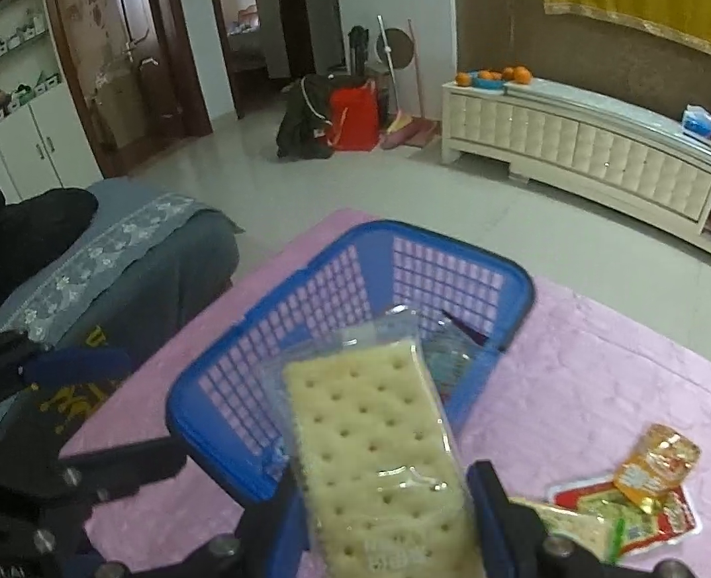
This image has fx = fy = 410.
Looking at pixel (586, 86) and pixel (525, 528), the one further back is pixel (586, 86).
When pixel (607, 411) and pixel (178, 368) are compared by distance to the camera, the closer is pixel (607, 411).
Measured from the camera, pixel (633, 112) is 113.4 cm away.
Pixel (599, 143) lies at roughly 119.1 cm from the camera.
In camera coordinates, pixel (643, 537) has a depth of 21.1 cm.
